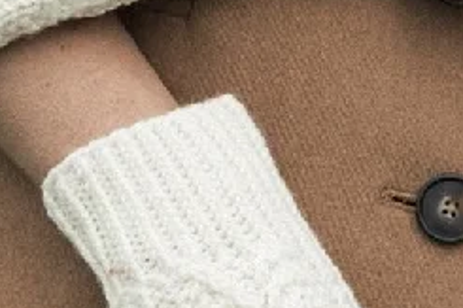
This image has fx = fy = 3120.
What's the depth of the ribbed cuff at pixel column 171, row 189 in this frame? I need it in m. Just the number. Answer: 1.17
Give the depth of point column 369, row 235 relative to the camera. I need it in m. Just the number. Answer: 1.24
How far is point column 61, row 23 located from the ribbed cuff at pixel column 171, row 189? I need it in m. Just the number. Answer: 0.09
For this image, determine the depth of point column 405, row 4. I need it in m. Just the number. Answer: 1.26
How far back from the lens is point column 248, row 80? I need it in m. Just the number. Answer: 1.25
What's the z-distance of point column 61, row 23 from the camera? I need it in m. Just the number. Answer: 1.22
